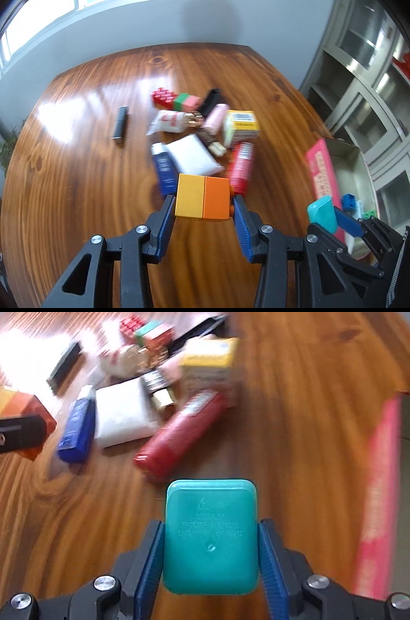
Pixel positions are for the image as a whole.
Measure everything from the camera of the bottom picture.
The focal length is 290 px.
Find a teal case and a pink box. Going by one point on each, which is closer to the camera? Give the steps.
Teal case: pixel (210, 534), depth ≈ 11.0 cm
Pink box: pixel (376, 491), depth ≈ 18.4 cm
Compare the depths: 11.0 < 18.4
Answer: teal case
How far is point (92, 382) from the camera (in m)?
0.326
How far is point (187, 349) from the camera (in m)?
0.249
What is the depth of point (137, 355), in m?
0.301
